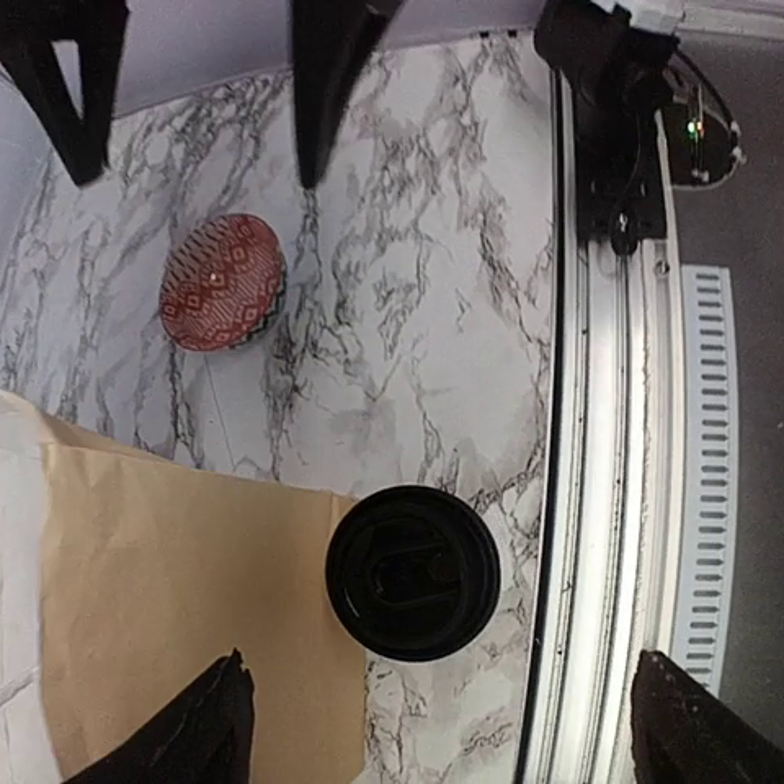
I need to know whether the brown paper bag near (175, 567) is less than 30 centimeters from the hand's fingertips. yep
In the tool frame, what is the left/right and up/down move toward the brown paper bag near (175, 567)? 9.9 centimeters to the left and 4.7 centimeters down
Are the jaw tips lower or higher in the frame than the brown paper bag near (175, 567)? lower
